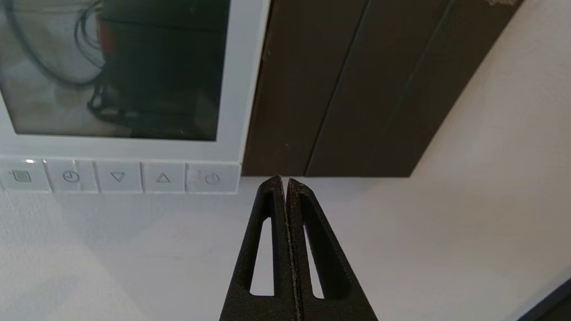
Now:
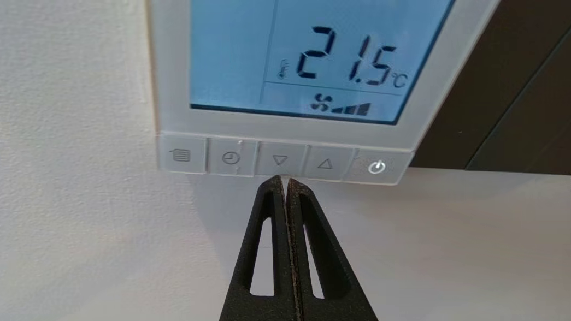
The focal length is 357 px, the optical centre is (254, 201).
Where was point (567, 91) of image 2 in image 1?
[370, 107]
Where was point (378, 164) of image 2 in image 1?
[213, 176]
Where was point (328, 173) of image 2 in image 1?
[168, 186]
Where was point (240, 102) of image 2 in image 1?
[63, 127]
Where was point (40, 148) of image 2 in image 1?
out of view
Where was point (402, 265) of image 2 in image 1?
hidden
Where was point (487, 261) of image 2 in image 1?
[364, 255]
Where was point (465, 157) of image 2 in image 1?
[301, 165]
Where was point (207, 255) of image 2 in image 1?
[93, 265]
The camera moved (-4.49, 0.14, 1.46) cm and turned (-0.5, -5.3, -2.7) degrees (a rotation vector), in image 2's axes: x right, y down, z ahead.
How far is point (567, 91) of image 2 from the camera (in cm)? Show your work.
In image 1: (370, 107)
Lens distortion: small
Without the rotation = (370, 107) rotated by (0.5, 5.3, 2.7) degrees = (413, 107)
Parallax in x = 413 - 567 = -154 px
Pixels from centre = 413 - 254 = 159 px
Depth = (focal length * move right - pixels from centre * move ahead) / parallax = (357 * (-4.49) - 159 * 1.46) / (-154) = (-1602.93 - 232.14) / (-154) = -1835.07 / (-154) = 11.9 cm
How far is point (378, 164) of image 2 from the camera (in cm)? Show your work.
In image 1: (213, 176)
Lens distortion: small
Without the rotation = (213, 176) rotated by (0.5, 5.3, 2.7) degrees = (247, 172)
Parallax in x = 247 - 378 = -131 px
Pixels from centre = 247 - 254 = -7 px
Depth = (focal length * move right - pixels from centre * move ahead) / parallax = (357 * (-4.49) - (-7) * 1.46) / (-131) = (-1602.93 - (-10.22)) / (-131) = -1592.71 / (-131) = 12.2 cm
